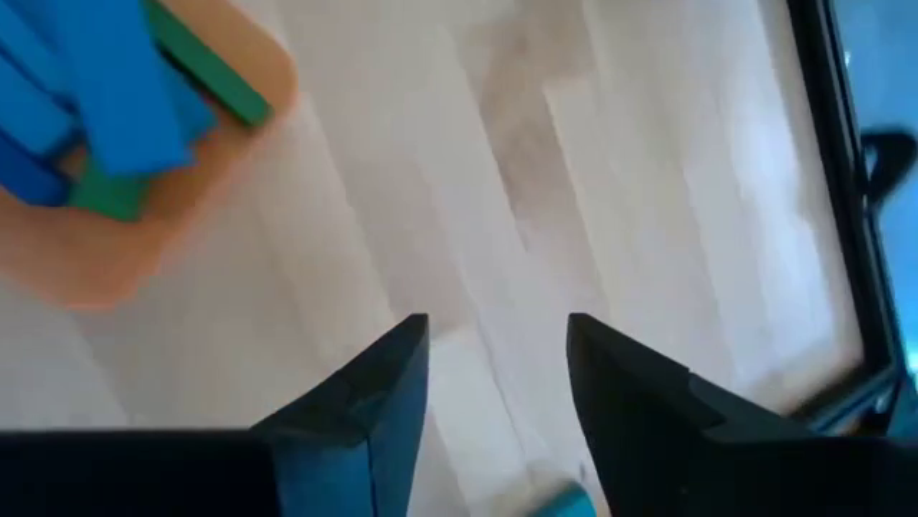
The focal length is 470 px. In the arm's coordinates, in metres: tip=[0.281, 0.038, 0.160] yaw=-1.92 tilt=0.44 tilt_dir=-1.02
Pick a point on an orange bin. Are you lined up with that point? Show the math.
Orange bin: at (78, 256)
Where the gripper would land: (396, 284)
Gap right in the image ≈ -0.157 m
Gap up in the image ≈ 0.017 m
Image right, in the arm's axes = (cos(yaw), sin(yaw)) = (cos(-1.92), sin(-1.92)) = (-0.342, -0.940)
Image up, in the arm's axes = (-sin(yaw), cos(yaw)) = (0.940, -0.342)
Move = gap right × image right + gap up × image up = -0.157 × (-0.342, -0.940) + 0.017 × (0.940, -0.342) = (0.070, 0.142) m
Goal = tip + move = (0.281, 0.038) + (0.070, 0.142) = (0.351, 0.180) m
Distance to move = √(0.070² + 0.142²) = 0.158 m
Lined up (within 0.02 m)? 0.158 ≥ 0.02, so no
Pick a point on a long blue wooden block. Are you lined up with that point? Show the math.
Long blue wooden block: at (23, 45)
Where the gripper would land: (396, 284)
Gap right in the image ≈ -0.163 m
Gap up in the image ≈ 0.106 m
Image right, in the arm's axes = (cos(yaw), sin(yaw)) = (cos(-1.92), sin(-1.92)) = (-0.342, -0.940)
Image up, in the arm's axes = (-sin(yaw), cos(yaw)) = (0.940, -0.342)
Move = gap right × image right + gap up × image up = -0.163 × (-0.342, -0.940) + 0.106 × (0.940, -0.342) = (0.155, 0.117) m
Goal = tip + move = (0.281, 0.038) + (0.155, 0.117) = (0.436, 0.155) m
Distance to move = √(0.155² + 0.117²) = 0.194 m
Lined up (within 0.02 m)? 0.194 ≥ 0.02, so no
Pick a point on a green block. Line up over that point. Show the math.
Green block: at (187, 49)
Where the gripper would land: (396, 284)
Gap right in the image ≈ -0.107 m
Gap up in the image ≈ 0.119 m
Image right, in the arm's axes = (cos(yaw), sin(yaw)) = (cos(-1.92), sin(-1.92)) = (-0.342, -0.940)
Image up, in the arm's axes = (-sin(yaw), cos(yaw)) = (0.940, -0.342)
Move = gap right × image right + gap up × image up = -0.107 × (-0.342, -0.940) + 0.119 × (0.940, -0.342) = (0.148, 0.060) m
Goal = tip + move = (0.281, 0.038) + (0.148, 0.060) = (0.429, 0.098) m
Distance to move = √(0.148² + 0.060²) = 0.160 m
Lined up to begin with (within 0.02 m)? 0.160 ≥ 0.02, so no
